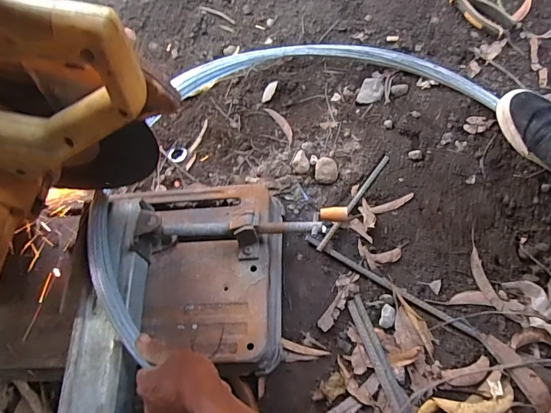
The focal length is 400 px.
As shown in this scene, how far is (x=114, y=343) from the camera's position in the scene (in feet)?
1.704

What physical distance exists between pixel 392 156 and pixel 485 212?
0.179m

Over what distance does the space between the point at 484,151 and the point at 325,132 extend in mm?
276

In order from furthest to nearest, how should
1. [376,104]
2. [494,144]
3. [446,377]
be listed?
[376,104] → [494,144] → [446,377]

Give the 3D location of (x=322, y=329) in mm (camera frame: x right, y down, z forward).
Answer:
(72, 188, 605)

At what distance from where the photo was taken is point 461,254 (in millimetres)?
607

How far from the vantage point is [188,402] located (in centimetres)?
42.2

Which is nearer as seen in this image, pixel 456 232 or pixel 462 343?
pixel 462 343

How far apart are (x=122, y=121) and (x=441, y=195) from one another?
0.522 m

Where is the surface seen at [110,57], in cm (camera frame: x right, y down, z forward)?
(-10.5, -9.5, 26.2)

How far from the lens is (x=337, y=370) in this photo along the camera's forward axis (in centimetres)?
58.1

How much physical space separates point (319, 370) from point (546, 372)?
31.3 centimetres

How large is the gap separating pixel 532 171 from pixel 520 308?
0.738 ft

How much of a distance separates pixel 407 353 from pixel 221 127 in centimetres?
51.6

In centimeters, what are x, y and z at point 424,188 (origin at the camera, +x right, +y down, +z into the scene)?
(25.3, -3.0, 66.0)

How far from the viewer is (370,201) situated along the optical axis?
665 millimetres

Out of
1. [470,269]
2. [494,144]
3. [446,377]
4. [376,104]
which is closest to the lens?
[446,377]

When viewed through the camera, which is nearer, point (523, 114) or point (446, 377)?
point (446, 377)

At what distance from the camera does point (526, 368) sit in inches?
20.33

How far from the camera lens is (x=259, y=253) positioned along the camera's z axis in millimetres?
585

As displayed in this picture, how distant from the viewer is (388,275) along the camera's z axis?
617mm

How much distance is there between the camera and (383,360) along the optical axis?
573 millimetres

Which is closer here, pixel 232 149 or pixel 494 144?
pixel 494 144
